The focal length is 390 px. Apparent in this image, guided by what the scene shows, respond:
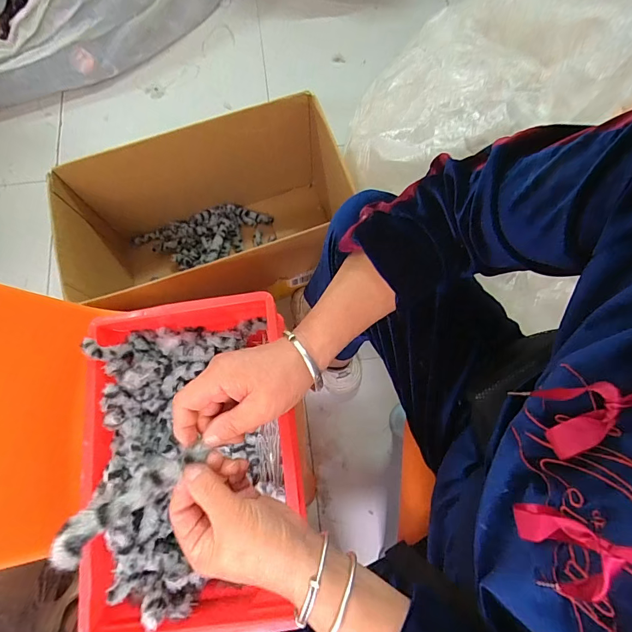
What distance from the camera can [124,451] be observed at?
457 mm

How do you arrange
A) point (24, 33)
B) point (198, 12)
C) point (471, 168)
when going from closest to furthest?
1. point (471, 168)
2. point (24, 33)
3. point (198, 12)

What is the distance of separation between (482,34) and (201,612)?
3.748 ft

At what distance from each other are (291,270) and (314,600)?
0.565 metres

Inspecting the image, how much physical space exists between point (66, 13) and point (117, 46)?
11.5 cm

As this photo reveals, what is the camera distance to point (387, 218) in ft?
1.224

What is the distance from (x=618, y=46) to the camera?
2.338 feet

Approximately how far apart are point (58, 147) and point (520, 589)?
4.234 ft

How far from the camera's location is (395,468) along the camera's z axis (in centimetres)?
84.7

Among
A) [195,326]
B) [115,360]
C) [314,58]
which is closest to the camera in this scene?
[115,360]

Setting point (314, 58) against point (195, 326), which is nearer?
point (195, 326)

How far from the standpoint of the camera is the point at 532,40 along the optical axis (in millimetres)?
794

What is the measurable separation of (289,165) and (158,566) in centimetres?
81.3

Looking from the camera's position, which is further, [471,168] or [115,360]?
[115,360]

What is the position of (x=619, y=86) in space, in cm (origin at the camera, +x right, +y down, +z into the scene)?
(58.6, -44.4, 74.8)

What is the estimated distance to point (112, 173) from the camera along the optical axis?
0.745 meters

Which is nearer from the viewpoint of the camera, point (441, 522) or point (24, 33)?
point (441, 522)

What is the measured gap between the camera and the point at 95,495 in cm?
43.6

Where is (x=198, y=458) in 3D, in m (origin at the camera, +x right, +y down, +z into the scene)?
(-0.095, 0.116, 0.315)

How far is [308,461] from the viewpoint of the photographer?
2.685 ft

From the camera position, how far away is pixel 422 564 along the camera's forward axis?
44.4 centimetres

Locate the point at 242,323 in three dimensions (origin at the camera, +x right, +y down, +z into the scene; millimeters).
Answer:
(-101, 10, 533)

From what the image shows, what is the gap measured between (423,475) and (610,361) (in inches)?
15.17
